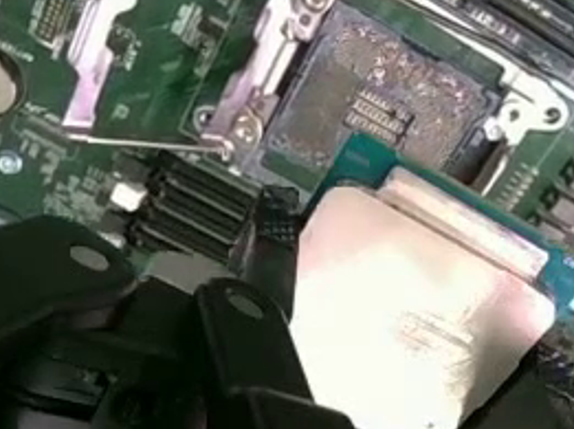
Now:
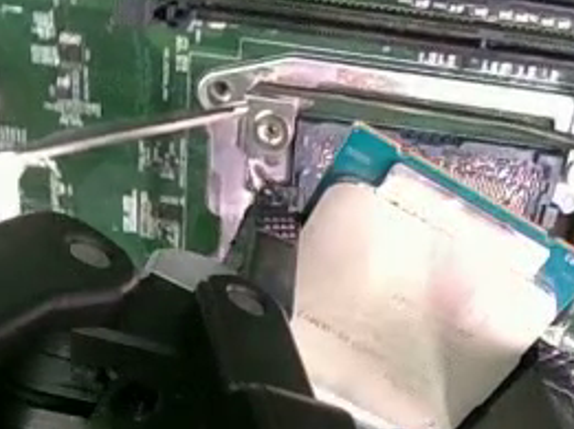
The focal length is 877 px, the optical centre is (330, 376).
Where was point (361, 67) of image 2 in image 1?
out of view
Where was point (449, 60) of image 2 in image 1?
out of view
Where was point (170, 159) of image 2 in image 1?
out of view
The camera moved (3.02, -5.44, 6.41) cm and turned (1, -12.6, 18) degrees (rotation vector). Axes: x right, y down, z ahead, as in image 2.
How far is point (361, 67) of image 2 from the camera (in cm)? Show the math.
Same point in image 1: out of view, so can't triangulate
Depth ≈ 18.4 cm
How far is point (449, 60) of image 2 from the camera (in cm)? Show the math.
Same point in image 1: out of view, so can't triangulate
Depth ≈ 18.3 cm
